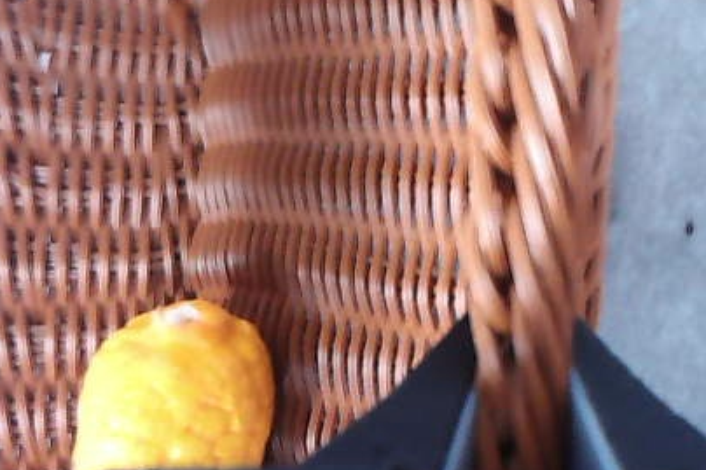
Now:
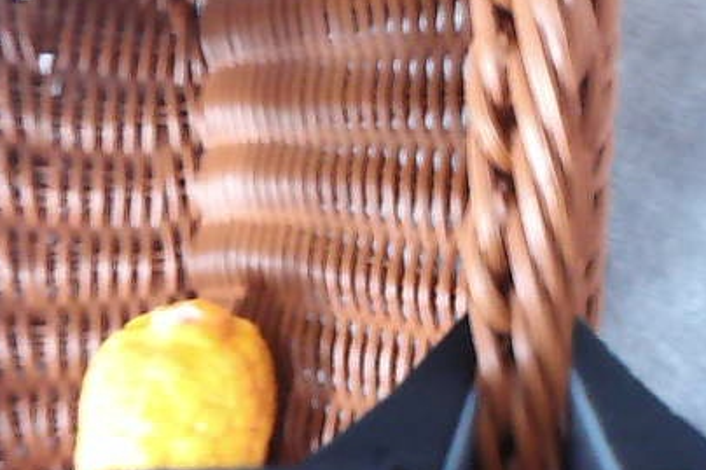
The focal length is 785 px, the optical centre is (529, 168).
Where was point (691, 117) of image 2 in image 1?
hidden
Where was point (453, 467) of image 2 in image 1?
on the gripper
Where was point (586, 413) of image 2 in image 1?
on the gripper
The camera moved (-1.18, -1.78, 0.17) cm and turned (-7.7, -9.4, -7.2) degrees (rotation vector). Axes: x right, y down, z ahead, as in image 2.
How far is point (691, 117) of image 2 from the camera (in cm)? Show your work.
Same point in image 1: hidden, so can't triangulate
Estimated depth ≈ 25.6 cm
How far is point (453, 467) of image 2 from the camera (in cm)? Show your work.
Same point in image 1: it moves with the camera, so can't triangulate
Estimated depth ≈ 8.1 cm
